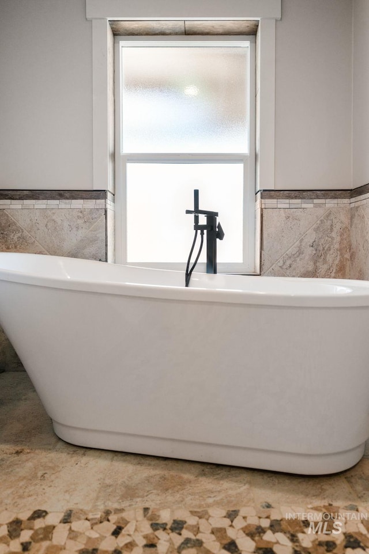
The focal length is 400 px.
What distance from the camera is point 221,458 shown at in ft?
4.42

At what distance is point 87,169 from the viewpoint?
7.81 ft

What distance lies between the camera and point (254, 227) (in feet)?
8.38

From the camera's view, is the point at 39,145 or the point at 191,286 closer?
the point at 191,286

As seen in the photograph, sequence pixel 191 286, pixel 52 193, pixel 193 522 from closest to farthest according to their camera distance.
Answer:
pixel 193 522
pixel 191 286
pixel 52 193

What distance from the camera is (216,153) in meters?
2.54

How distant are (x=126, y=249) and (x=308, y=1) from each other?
1.81m

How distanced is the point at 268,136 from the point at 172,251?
2.98ft

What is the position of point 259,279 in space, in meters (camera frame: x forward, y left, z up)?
(1.86, -0.34, -0.01)

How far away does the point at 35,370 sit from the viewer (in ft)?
4.74

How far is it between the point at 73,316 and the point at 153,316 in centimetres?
27

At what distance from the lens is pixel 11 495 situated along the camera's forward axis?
1.19 meters

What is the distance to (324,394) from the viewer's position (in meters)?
1.20

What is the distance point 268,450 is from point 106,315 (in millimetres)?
677

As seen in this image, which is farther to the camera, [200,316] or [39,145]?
[39,145]

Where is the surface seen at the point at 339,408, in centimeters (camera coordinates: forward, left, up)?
(122, -47, -40)

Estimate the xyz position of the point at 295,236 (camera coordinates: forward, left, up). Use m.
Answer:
(2.36, -0.65, 0.24)

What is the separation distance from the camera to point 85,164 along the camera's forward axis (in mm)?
2381

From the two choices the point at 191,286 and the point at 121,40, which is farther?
the point at 121,40

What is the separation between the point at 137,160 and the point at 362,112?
1.33m

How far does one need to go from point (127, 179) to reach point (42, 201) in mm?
539

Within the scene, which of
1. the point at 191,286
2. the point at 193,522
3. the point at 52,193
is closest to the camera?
the point at 193,522

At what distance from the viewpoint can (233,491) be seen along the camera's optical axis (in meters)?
1.21
